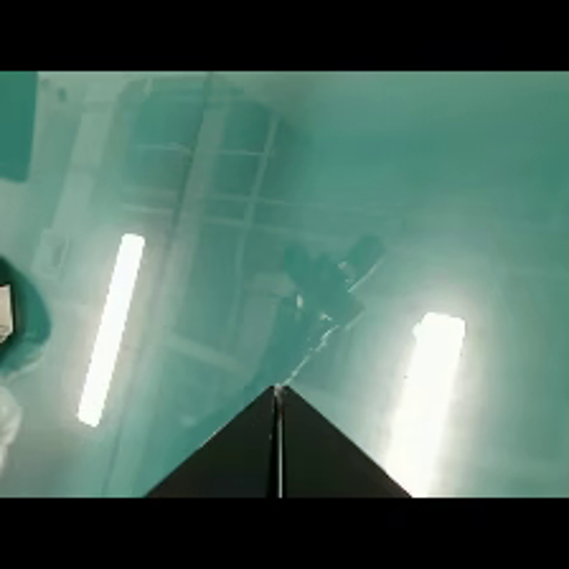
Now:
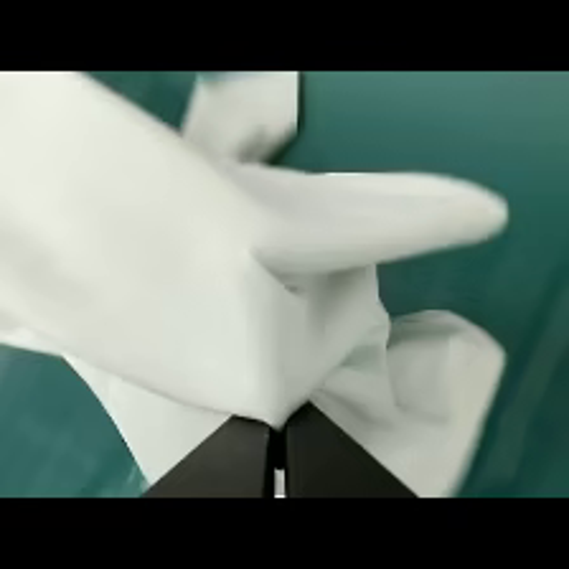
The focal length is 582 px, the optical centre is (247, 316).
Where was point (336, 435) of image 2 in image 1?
on the gripper
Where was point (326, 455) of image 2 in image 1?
on the gripper
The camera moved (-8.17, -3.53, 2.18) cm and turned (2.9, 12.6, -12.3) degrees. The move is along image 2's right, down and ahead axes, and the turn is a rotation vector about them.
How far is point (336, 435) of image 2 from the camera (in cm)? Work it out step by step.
Match in image 1: it moves with the camera, so can't triangulate
Depth ≈ 13.3 cm
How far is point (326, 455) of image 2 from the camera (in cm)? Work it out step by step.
Match in image 1: it moves with the camera, so can't triangulate
Depth ≈ 12.2 cm
